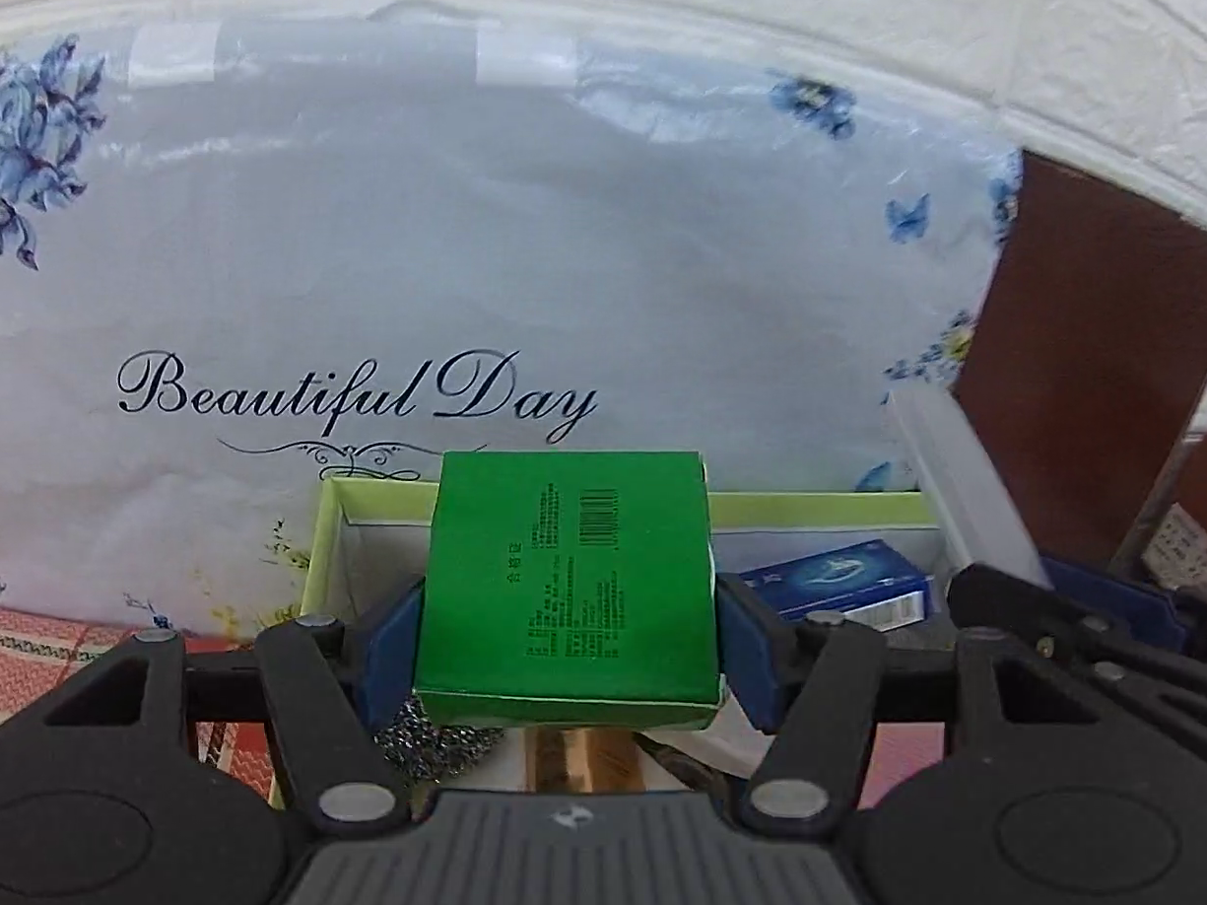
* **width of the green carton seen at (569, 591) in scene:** 5.6 centimetres
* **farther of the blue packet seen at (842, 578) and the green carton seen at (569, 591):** the blue packet
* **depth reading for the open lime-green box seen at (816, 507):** 28.4 centimetres
